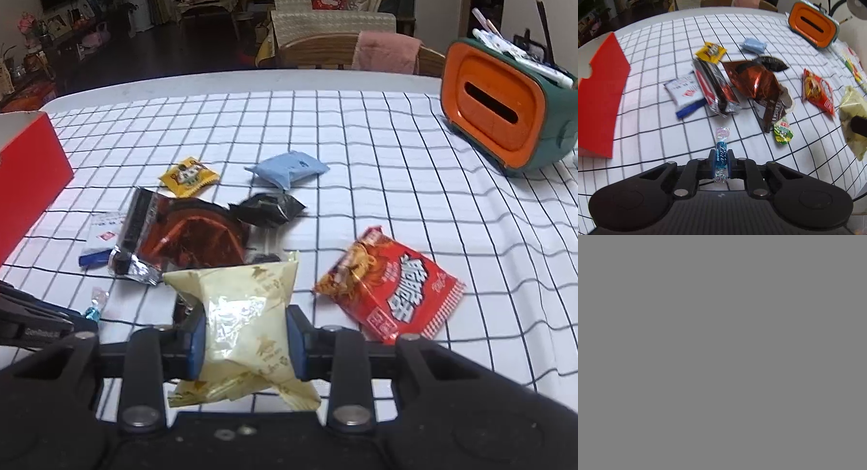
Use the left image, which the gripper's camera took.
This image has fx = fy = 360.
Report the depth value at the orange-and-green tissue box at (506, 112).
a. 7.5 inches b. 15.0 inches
b
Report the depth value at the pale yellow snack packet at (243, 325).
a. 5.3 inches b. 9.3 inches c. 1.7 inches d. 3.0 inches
a
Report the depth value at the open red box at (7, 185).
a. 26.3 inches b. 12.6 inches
b
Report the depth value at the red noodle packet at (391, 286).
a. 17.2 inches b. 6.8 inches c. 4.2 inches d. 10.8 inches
d
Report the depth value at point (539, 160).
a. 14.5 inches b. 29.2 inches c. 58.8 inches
a
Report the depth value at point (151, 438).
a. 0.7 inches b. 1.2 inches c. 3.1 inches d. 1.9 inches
d
